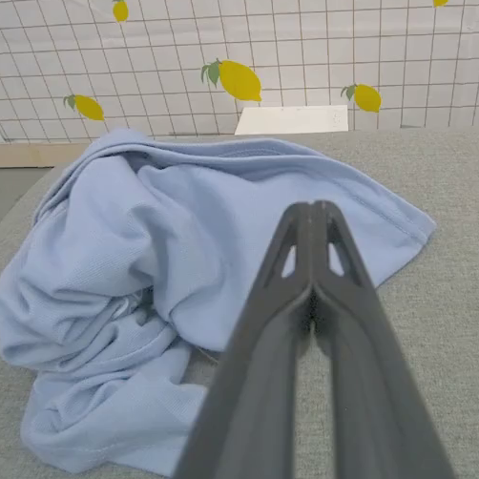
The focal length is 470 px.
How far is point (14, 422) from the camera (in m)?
0.23
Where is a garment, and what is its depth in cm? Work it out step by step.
Location: (127, 278)
Endpoints: (27, 401), (310, 149)
Apparent size = √((310 - 27)² + (401 - 149)²) = 379 px
Actual size ≈ 19.5 cm
Depth = focal length · actual size / apparent size = 470 · 19.5 / 379 = 24.2 cm
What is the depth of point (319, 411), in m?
0.22
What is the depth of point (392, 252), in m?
0.28
